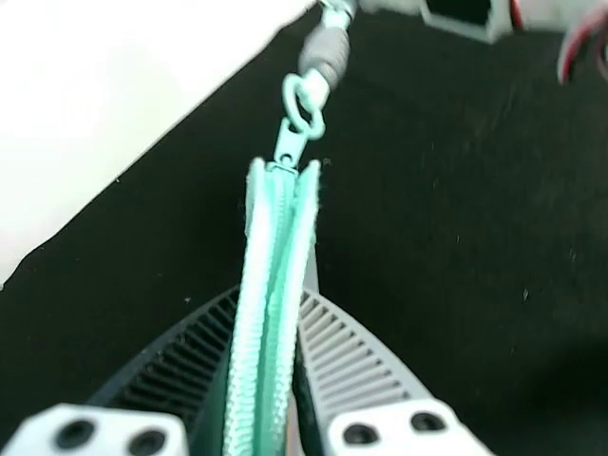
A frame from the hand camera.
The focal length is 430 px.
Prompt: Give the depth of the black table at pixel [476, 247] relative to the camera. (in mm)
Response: Looks like 379 millimetres.

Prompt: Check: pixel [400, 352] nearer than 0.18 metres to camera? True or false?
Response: false

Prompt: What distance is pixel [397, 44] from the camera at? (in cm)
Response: Around 52.5 centimetres.

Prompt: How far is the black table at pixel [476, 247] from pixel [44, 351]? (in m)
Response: 0.439 metres or so.

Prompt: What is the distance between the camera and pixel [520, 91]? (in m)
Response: About 0.445 metres from the camera.

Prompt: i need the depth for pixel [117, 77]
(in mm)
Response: Close to 461 millimetres.

